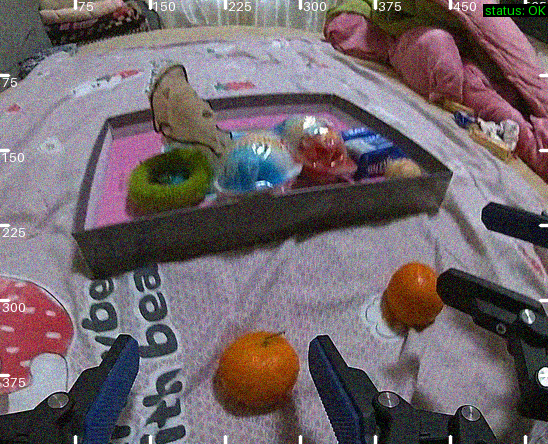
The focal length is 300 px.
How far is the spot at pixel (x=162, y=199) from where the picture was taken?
193 millimeters
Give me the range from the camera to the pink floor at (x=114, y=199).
219 millimeters
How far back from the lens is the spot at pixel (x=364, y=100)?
483 millimeters
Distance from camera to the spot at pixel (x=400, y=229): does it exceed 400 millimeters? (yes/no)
No
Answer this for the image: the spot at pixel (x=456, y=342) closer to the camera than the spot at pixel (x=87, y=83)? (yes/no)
Yes
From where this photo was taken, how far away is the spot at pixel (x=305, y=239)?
200 millimeters
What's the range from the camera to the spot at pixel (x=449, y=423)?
64 millimeters
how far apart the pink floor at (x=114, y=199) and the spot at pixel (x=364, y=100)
438 millimeters
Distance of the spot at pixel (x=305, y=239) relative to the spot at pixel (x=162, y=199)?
100 millimeters
